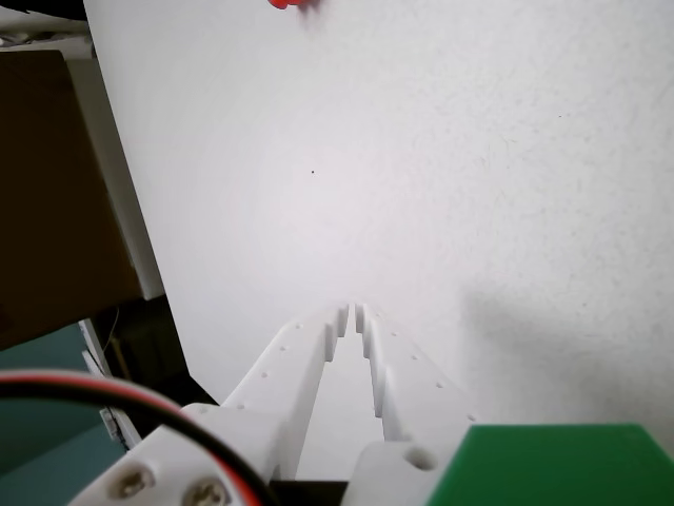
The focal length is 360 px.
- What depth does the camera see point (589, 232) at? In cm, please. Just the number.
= 10.3
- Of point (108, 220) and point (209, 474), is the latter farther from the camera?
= No
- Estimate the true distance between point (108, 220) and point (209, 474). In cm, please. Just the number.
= 74.5
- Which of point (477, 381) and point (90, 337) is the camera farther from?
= point (90, 337)
